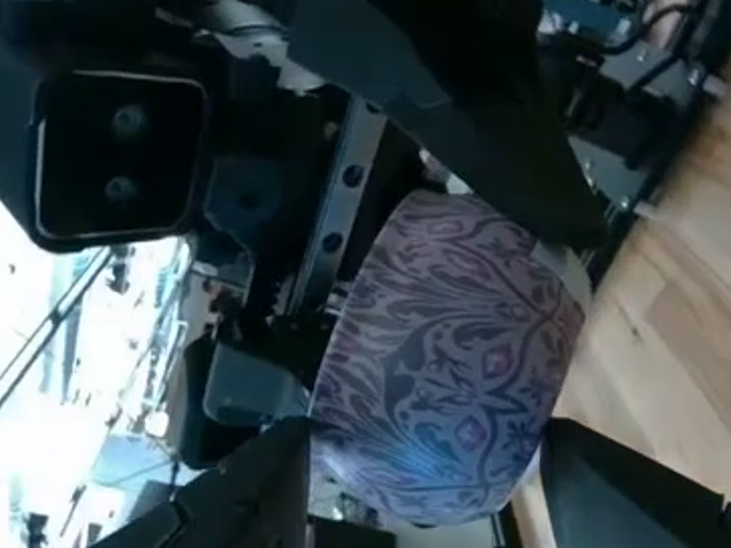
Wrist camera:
Q1. Looking at the wrist feed, should the fingers be moved up or down to point at the blue-patterned cup?
A1. Up.

